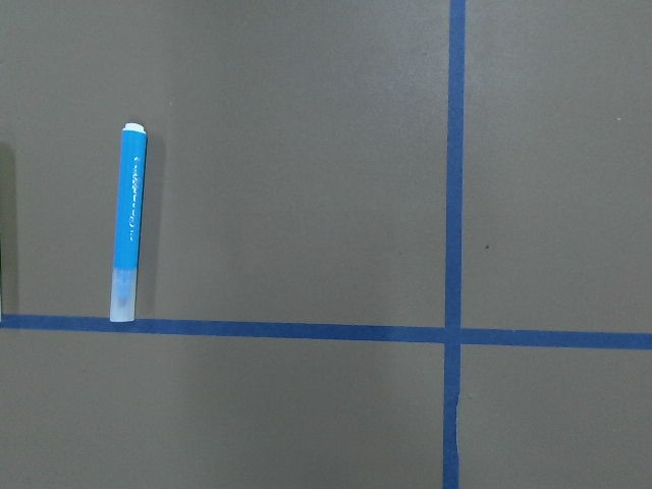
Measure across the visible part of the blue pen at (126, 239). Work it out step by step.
Actual size: about 13.3 cm
Opposite edges: (121, 321), (135, 123)
Size in the image = sqrt((135 - 121)^2 + (321 - 123)^2) = 198 px
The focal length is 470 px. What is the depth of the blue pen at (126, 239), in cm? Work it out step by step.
Depth = focal length * actual size / size in the image = 470 * 13.3 / 198 = 31.6 cm
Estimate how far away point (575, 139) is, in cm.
29.9
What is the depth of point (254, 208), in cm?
31.7
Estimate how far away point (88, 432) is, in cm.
32.1
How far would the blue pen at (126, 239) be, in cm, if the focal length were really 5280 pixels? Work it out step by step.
Depth = focal length * actual size / size in the image = 5280 * 13.3 / 198 = 354.7 cm
